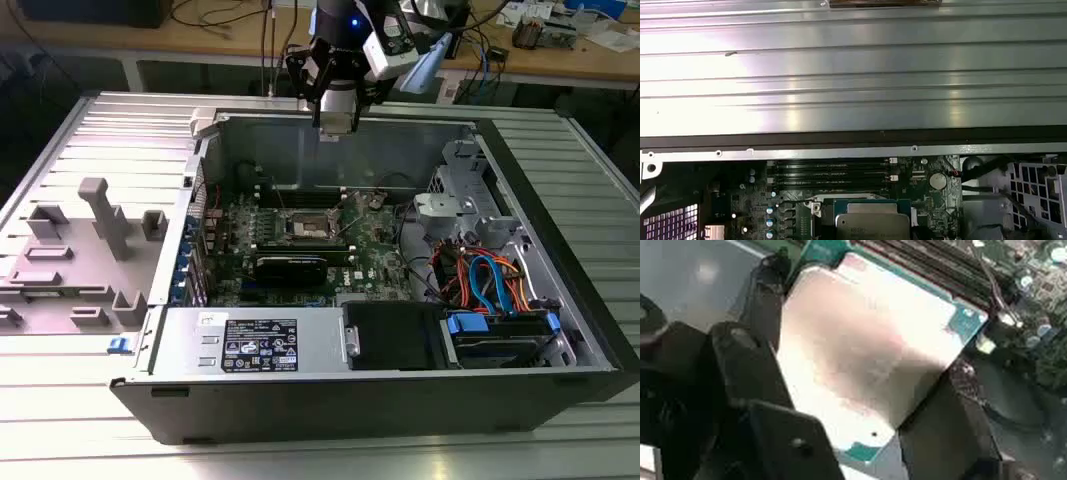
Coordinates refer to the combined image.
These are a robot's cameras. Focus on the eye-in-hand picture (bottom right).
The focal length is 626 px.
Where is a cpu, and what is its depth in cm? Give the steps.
Pixel: (872, 348)
Edges: (794, 285), (925, 394)
Size in pixels = √((925 − 794)² + (394 − 285)²) = 170 px
True size ≈ 4.1 cm
Distance = focal length × true size ÷ size in pixels = 626 × 4.1 ÷ 170 = 15.1 cm
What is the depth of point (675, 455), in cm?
10.8
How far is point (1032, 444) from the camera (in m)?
0.308
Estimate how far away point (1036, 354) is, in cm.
35.2
